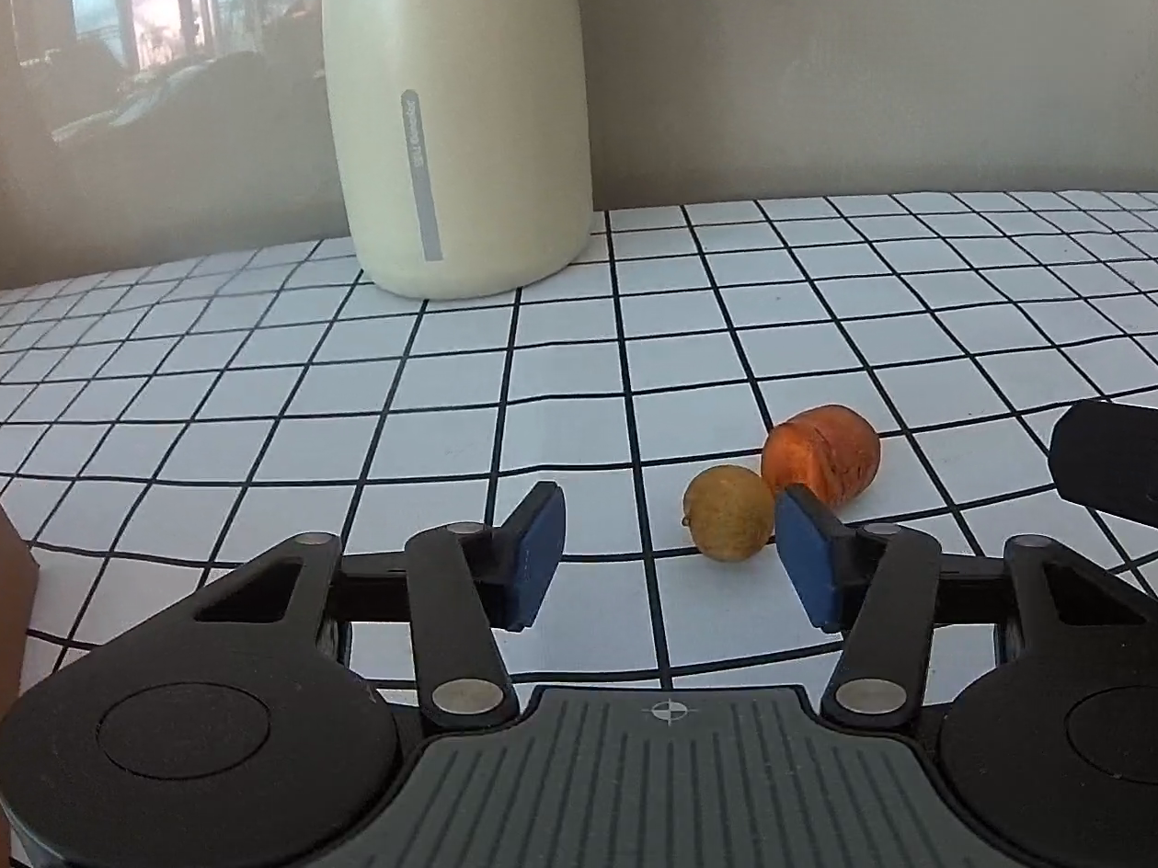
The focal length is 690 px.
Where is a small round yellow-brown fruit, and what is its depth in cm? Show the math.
Position in the image: (728, 500)
Endpoints: (728, 465), (728, 560)
Span in the image = 560 - 465 = 95 px
Physical span ~ 2.5 cm
Distance from the camera = focal length * physical span / span in the image = 690 * 2.5 / 95 = 18.2 cm
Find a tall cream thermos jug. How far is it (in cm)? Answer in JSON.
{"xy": [452, 48], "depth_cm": 26.4}
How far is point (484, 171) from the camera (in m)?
0.291
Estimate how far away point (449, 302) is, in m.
0.317
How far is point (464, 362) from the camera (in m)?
0.272
